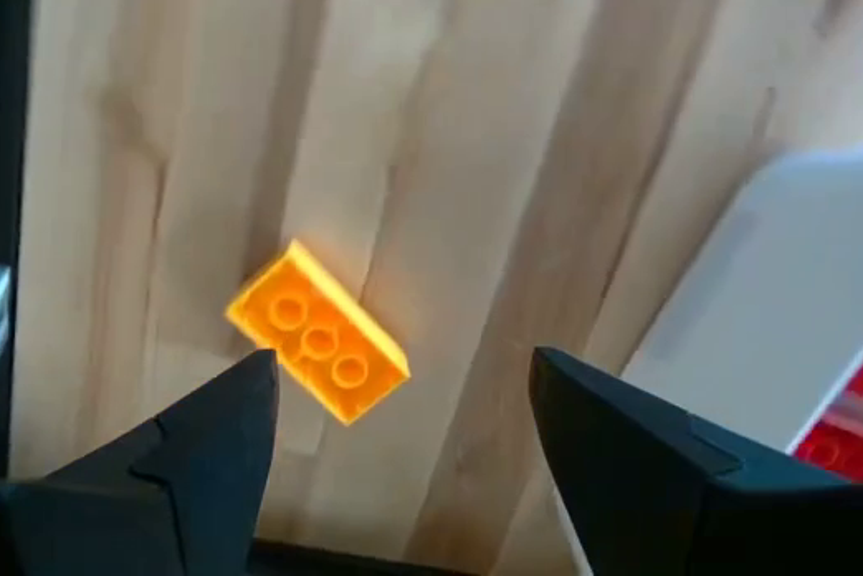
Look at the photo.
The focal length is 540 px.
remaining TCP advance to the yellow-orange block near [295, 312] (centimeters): 7.8
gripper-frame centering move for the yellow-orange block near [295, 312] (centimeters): 3.3 to the left, 2.2 down
